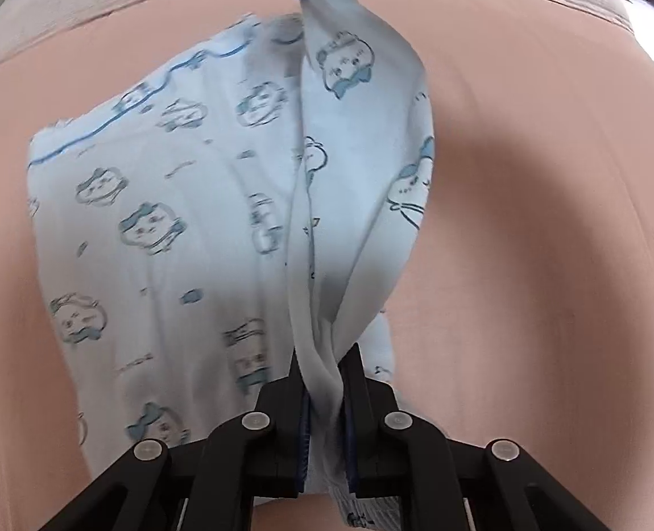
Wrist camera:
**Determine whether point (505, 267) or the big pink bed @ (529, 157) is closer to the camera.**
Closer: point (505, 267)

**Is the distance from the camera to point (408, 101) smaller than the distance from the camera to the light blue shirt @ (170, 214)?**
yes

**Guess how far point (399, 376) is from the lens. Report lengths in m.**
0.184 m.

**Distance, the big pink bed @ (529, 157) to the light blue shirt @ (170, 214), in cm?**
It comes to 27.2 cm.

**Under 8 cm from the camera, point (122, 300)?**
no

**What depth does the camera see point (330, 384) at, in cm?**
About 9.6 cm.

